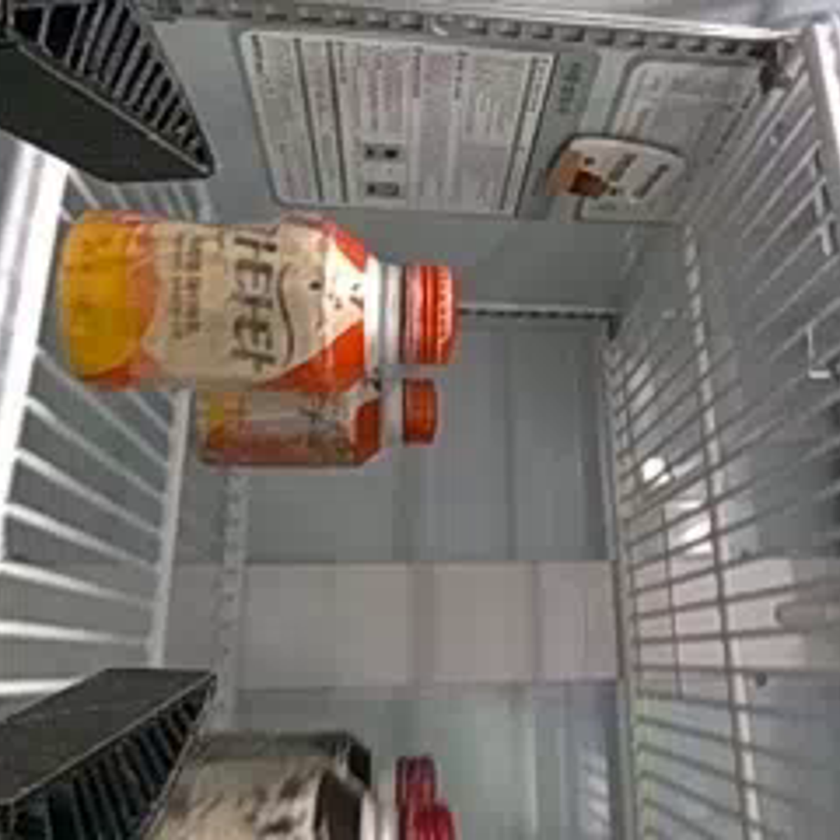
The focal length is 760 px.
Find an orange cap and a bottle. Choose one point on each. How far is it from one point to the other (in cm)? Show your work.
Orange cap: at (432, 288), depth ~ 26.8 cm
Bottle: at (250, 306), depth ~ 24.6 cm
Gap in the image plane ~ 5.8 cm
Depth gap = 26.8 - 24.6 = 2.2 cm
Straight-line distance = sqrt(gap in the image plane**2 + depth gap**2) = sqrt(5.8**2 + 2.2**2) = 6.2 cm
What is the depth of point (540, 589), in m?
0.55
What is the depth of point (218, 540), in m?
0.52
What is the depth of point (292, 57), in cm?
34.1
